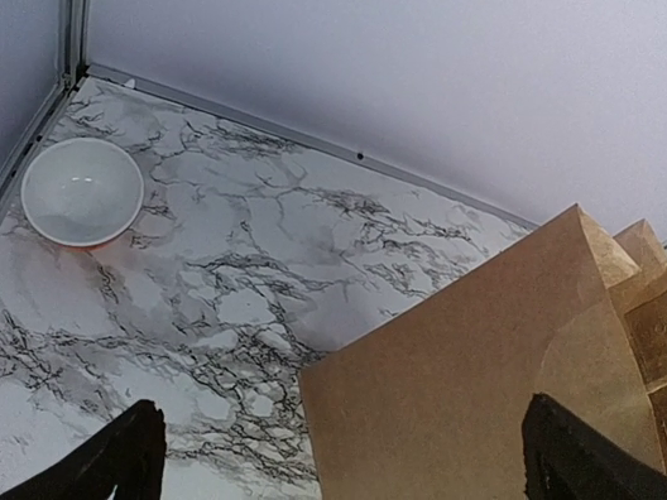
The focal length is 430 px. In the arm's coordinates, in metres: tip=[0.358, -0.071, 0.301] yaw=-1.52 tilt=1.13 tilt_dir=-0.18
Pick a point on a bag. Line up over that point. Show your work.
Bag: at (579, 316)
Spot straight below the gripper: (191, 455)
Gap right in the picture ≈ 0.116 m
Gap up in the picture ≈ 0.045 m
Picture right, in the arm's axes = (cos(yaw), sin(yaw)) = (cos(-1.52), sin(-1.52)) = (0.051, -0.999)
Picture up, in the arm's axes = (-sin(yaw), cos(yaw)) = (0.999, 0.051)
Move = gap right · picture right + gap up · picture up = 0.116 · (0.051, -0.999) + 0.045 · (0.999, 0.051) = (0.051, -0.114) m
Goal = tip + move = (0.358, -0.071) + (0.051, -0.114) = (0.409, -0.185) m
Length of the move = √(0.051² + (-0.114)²) = 0.125 m
Already lined up (within 0.02 m)? 0.125 ≥ 0.02, so no
